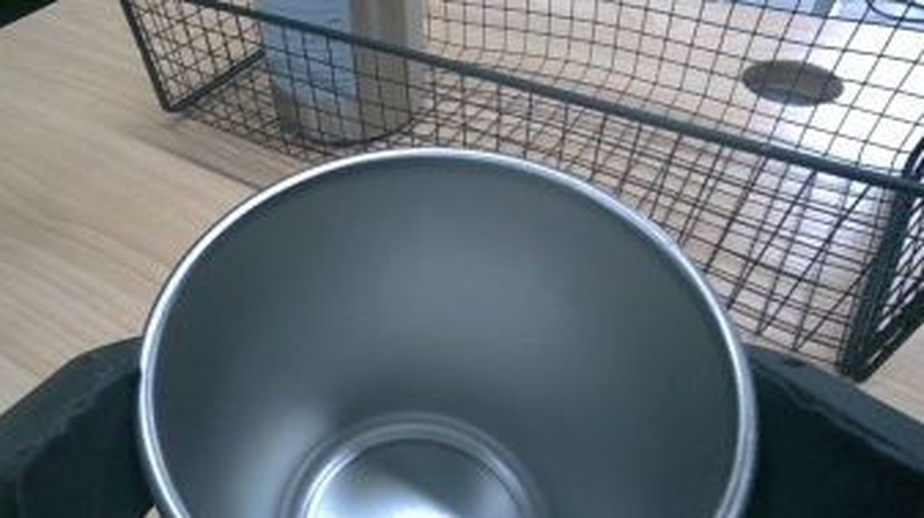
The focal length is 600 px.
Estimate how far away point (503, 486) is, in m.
0.124
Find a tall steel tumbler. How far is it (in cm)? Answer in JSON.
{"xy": [448, 439], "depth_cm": 13.2}
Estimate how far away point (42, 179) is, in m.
0.341
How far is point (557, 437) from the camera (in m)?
0.112
